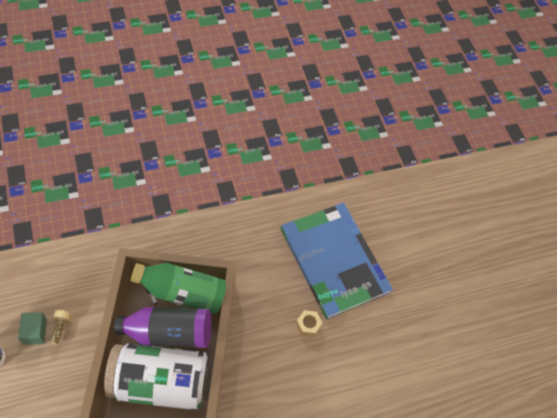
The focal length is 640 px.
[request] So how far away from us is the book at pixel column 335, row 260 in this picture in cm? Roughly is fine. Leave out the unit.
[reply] 118
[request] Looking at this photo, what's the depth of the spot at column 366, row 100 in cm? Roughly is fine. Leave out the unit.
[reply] 260
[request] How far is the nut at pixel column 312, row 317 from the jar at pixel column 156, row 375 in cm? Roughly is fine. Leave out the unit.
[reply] 30
